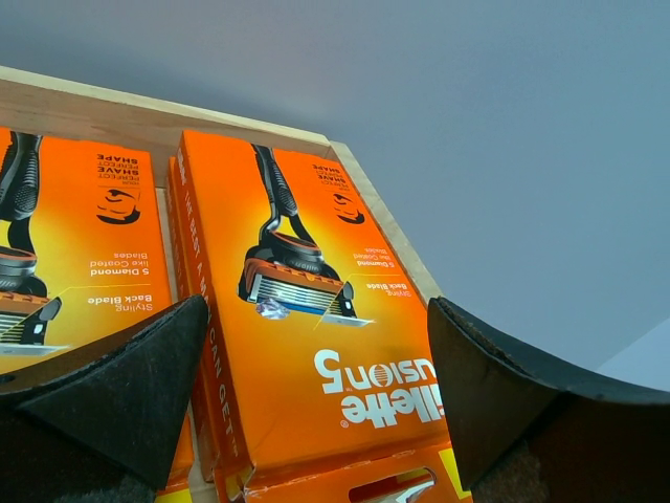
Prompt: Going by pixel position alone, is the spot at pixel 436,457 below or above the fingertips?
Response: below

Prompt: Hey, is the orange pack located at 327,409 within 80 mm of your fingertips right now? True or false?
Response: true

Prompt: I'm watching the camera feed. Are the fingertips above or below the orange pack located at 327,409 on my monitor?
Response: above

